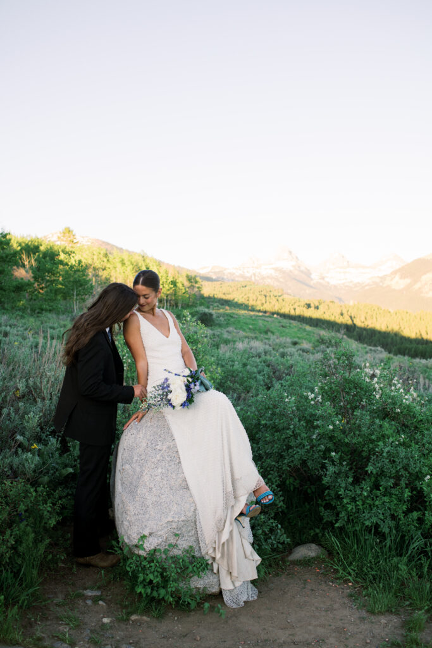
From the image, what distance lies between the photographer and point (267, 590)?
13.7 feet

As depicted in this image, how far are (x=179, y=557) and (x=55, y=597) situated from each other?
112 centimetres

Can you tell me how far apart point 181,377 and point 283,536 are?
2145mm

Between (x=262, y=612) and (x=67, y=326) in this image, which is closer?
(x=262, y=612)

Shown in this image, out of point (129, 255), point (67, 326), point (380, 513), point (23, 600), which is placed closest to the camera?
point (23, 600)

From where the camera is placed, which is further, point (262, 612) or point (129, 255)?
point (129, 255)

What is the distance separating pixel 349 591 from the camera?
4.12 metres

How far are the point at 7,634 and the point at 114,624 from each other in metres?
0.82

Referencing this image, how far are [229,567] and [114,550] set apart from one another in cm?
116

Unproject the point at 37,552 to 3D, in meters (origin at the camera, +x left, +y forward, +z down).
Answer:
(1.54, 3.85, 1.96)

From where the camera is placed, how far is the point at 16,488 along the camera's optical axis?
393 centimetres

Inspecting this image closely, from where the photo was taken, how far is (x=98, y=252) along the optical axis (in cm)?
7419

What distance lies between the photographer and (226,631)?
3.54 meters

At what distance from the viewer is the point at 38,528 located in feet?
13.4

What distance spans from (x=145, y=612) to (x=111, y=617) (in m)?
0.28

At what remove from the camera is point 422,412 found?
5211 mm

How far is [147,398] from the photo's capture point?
4059 millimetres

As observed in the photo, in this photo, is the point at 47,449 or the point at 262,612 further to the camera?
the point at 47,449

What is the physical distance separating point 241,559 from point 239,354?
32.5 ft

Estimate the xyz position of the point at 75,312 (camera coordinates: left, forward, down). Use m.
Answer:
(12.17, 38.88, -0.96)

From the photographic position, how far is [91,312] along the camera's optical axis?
13.7 ft

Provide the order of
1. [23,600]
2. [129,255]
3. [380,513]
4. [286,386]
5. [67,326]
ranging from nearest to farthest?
1. [23,600]
2. [380,513]
3. [286,386]
4. [67,326]
5. [129,255]

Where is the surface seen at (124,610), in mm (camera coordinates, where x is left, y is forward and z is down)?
(757, 3699, 2361)
